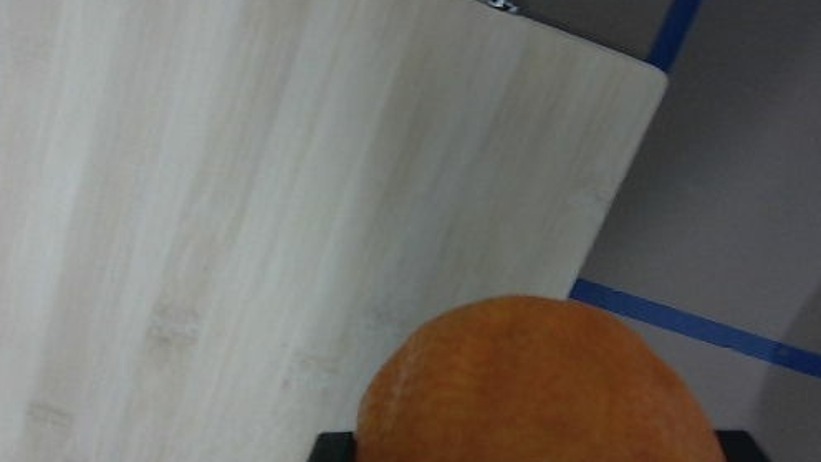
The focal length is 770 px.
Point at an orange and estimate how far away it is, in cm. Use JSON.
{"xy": [535, 454], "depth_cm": 12.9}
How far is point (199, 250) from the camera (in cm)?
28.9
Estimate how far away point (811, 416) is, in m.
0.331
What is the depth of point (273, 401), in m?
0.311
